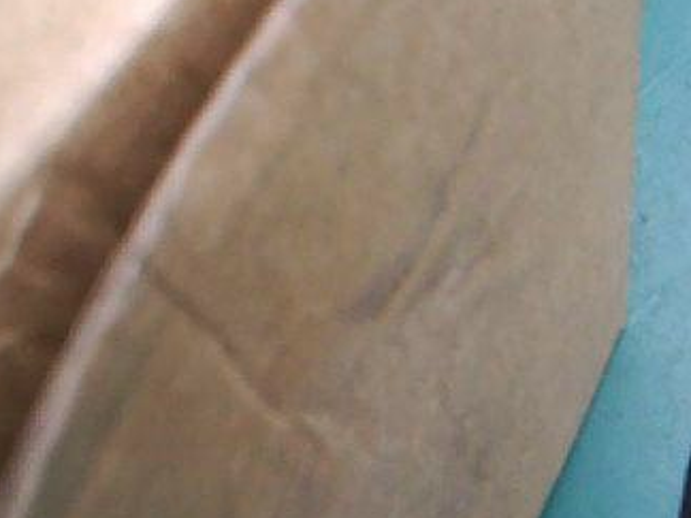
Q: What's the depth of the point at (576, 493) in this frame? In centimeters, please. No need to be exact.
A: Somewhere near 23 cm.
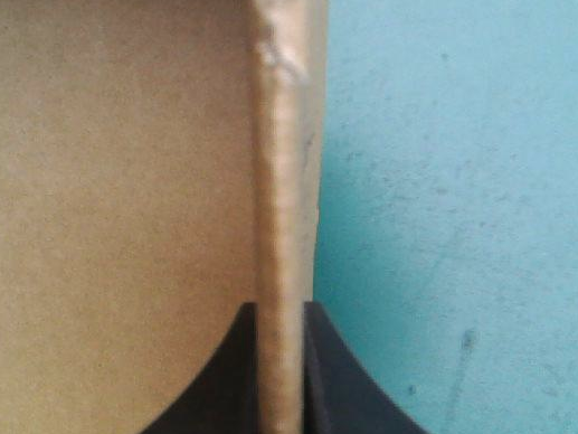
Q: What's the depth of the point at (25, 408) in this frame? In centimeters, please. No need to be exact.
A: Somewhere near 20 cm.
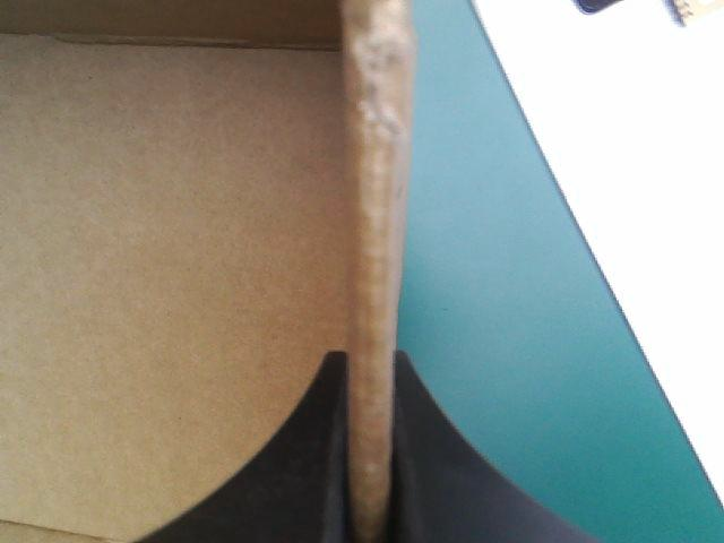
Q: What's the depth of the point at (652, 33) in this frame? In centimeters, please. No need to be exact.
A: Somewhere near 43 cm.
